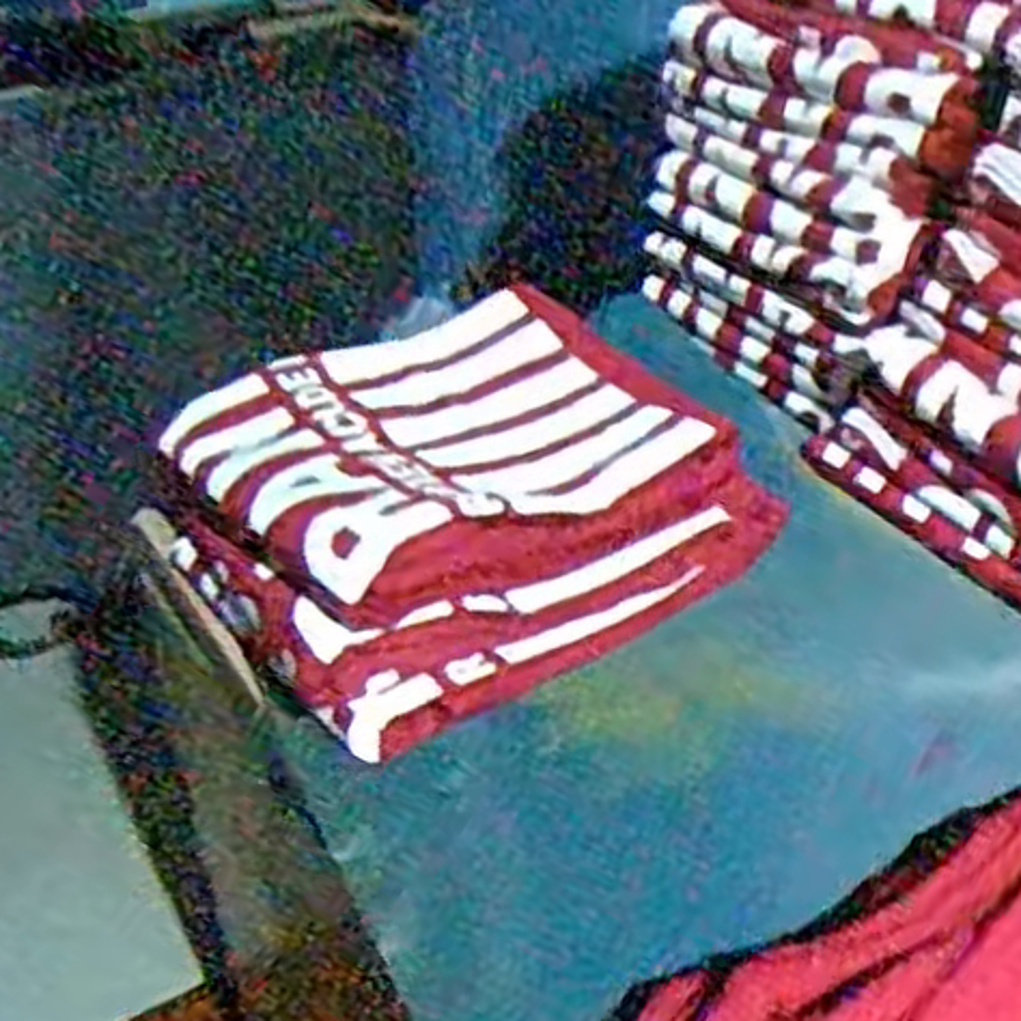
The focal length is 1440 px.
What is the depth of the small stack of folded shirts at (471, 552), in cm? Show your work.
Endpoints: (218, 649), (709, 411)
True size ≈ 28.7 cm
Size in the image = sqrt((709 - 218)^2 + (649 - 411)^2) = 546 px
Depth = focal length * true size / size in the image = 1440 * 28.7 / 546 = 75.7 cm
